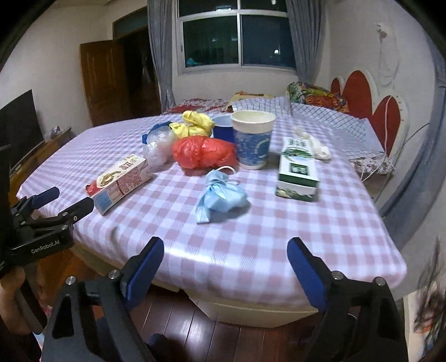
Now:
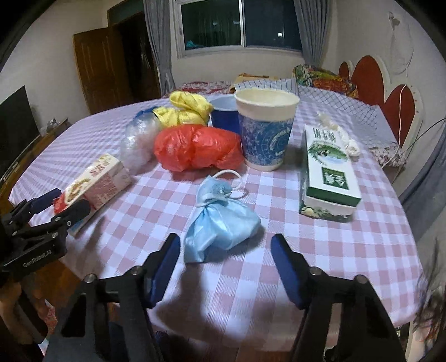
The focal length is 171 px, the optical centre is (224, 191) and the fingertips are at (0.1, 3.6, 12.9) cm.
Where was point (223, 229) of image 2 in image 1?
[223, 198]
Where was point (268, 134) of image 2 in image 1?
[253, 142]
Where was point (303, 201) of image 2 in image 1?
[277, 185]
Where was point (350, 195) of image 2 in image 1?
[309, 178]
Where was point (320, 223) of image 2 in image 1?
[292, 201]
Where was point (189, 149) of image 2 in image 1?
[199, 152]
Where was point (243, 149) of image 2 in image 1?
[237, 154]
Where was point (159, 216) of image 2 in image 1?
[176, 197]
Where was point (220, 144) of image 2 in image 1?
[220, 150]
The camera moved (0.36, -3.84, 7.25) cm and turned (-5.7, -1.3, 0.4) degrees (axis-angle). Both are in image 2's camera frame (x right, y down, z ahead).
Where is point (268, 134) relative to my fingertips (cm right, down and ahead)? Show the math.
Same point in image 1: (253, 142)
Lens distortion: small
Without the rotation = (253, 142) rotated by (5.7, 1.3, -0.4) degrees = (258, 123)
Disparity in y = 123 - 134 = -11 px
Pixels from centre = 123 - 191 = -68 px
Depth = (focal length · move down - pixels from centre · move ahead) / disparity = (171 · (-3.84) - (-68) · 7.25) / (-11) = (-656.64 - (-493)) / (-11) = -163.64 / (-11) = 14.9 cm
Right of the camera ≈ 4.0 cm
Down from the camera ≈ -5.3 cm
From the fingertips = (right, down, depth) - fingertips = (4.0, -5.3, 14.9) - (0.1, 3.6, 12.9) = (3.9, -8.9, 2.0) cm
If I closed now, would that point be between the fingertips? no
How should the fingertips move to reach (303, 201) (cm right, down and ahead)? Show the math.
Same point in image 1: (277, 185)
Lens distortion: small
Without the rotation = (277, 185) rotated by (5.7, 1.3, -0.4) degrees = (282, 167)
Disparity in y = 167 - 201 = -34 px
Pixels from centre = 167 - 191 = -24 px
Depth = (focal length · move down - pixels from centre · move ahead) / disparity = (171 · (-3.84) - (-24) · 7.25) / (-34) = (-656.64 - (-174)) / (-34) = -482.64 / (-34) = 14.2 cm
Right of the camera ≈ 7.1 cm
Down from the camera ≈ 0.9 cm
From the fingertips = (right, down, depth) - fingertips = (7.1, 0.9, 14.2) - (0.1, 3.6, 12.9) = (7.0, -2.7, 1.3) cm
If I closed now, would that point be between the fingertips? no
